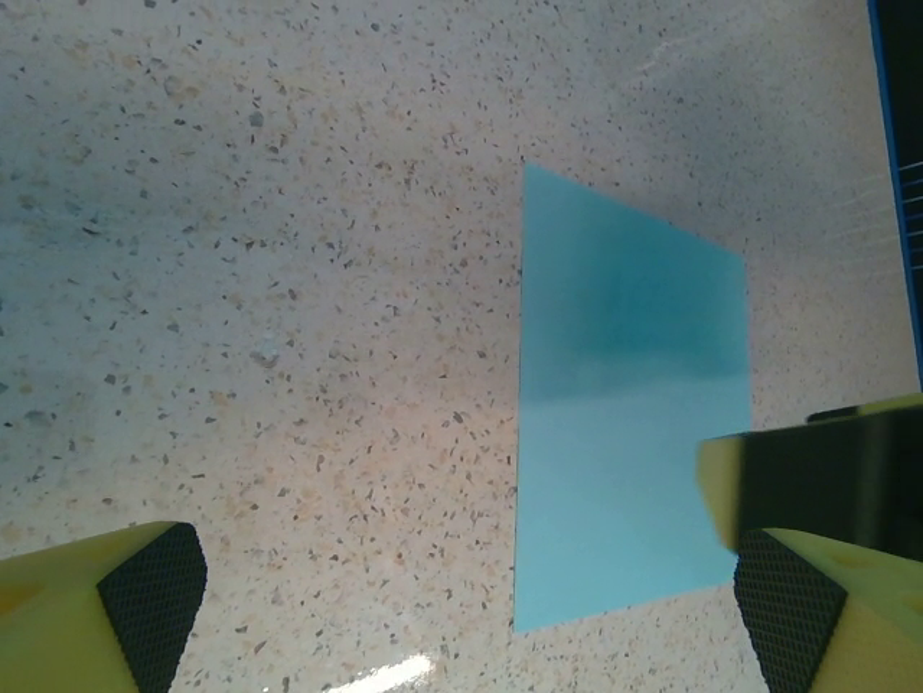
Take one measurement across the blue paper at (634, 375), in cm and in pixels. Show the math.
Physical span ≈ 18.9 cm
Edge pixels: (629, 604), (639, 212)
Span in the image = sqrt((639 - 629)^2 + (604 - 212)^2) = 392 px
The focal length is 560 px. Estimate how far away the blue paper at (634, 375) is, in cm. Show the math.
Distance from the camera = focal length * physical span / span in the image = 560 * 18.9 / 392 = 27.0 cm
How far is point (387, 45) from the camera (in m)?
0.203
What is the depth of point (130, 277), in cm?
14.5
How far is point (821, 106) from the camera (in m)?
0.466
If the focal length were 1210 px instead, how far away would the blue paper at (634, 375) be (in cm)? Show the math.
Distance from the camera = focal length * physical span / span in the image = 1210 * 18.9 / 392 = 58.3 cm
